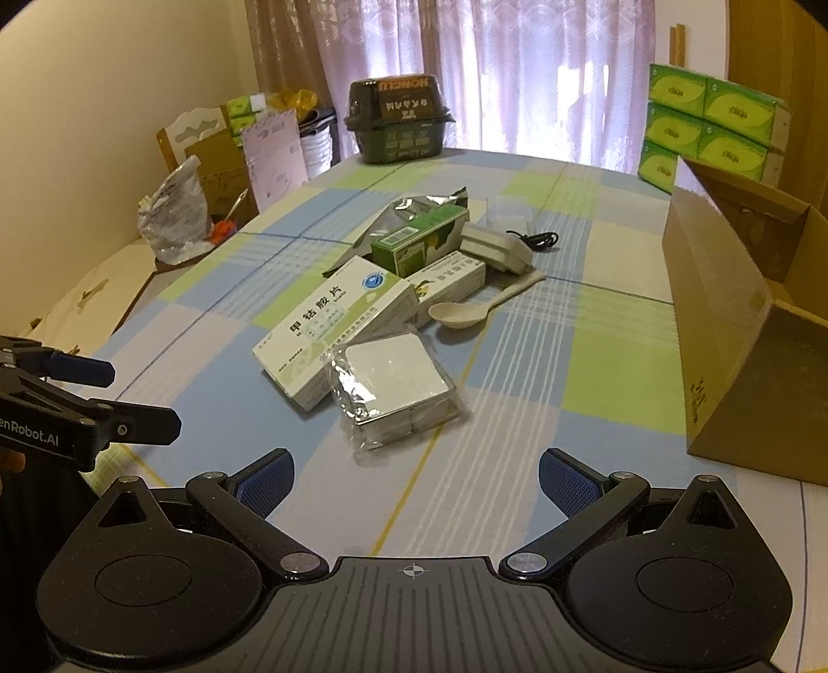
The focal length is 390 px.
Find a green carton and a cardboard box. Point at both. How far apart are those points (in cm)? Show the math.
Green carton: pixel (429, 237), depth ≈ 35.8 cm
Cardboard box: pixel (363, 300), depth ≈ 28.7 cm
Offset across the image ≈ 9.0 cm
Depth offset = 35.8 − 28.7 = 7.1 cm
Distance = √(offset across the image² + depth offset²) = √(9.0² + 7.1²) = 11.5 cm
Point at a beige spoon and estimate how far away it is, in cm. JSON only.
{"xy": [458, 316], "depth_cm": 32.6}
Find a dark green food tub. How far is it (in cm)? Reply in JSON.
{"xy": [398, 117], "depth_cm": 61.4}
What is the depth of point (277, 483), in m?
0.11
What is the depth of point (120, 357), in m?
0.34
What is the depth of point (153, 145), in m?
1.29
